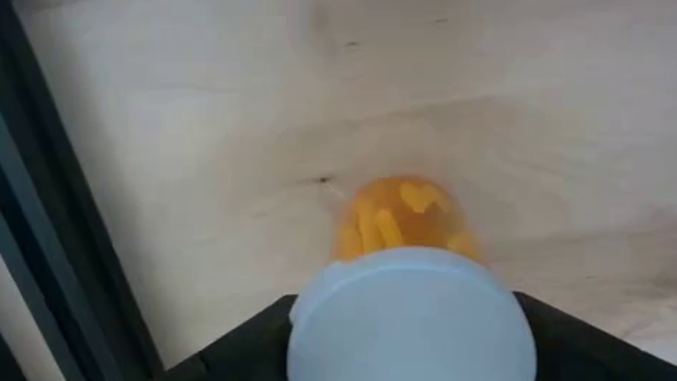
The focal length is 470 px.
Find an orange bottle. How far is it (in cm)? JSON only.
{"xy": [399, 221], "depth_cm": 12.5}
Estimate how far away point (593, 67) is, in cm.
12.4
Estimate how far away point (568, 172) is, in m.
0.136
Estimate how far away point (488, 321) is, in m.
0.081
